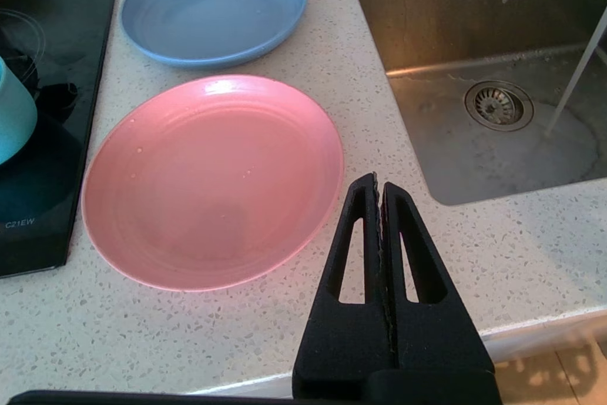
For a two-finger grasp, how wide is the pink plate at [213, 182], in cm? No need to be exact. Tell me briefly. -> The width of the pink plate at [213, 182] is 20 cm.
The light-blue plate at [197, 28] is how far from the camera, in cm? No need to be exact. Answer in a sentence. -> The range from the camera to the light-blue plate at [197, 28] is 42 cm.
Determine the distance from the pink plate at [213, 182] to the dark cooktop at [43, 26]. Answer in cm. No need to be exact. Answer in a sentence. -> The Euclidean distance from the pink plate at [213, 182] to the dark cooktop at [43, 26] measures 31 cm.
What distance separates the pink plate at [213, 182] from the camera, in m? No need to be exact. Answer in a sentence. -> The camera is separated from the pink plate at [213, 182] by 0.31 m.
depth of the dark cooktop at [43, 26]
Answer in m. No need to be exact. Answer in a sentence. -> The camera is separated from the dark cooktop at [43, 26] by 0.42 m.
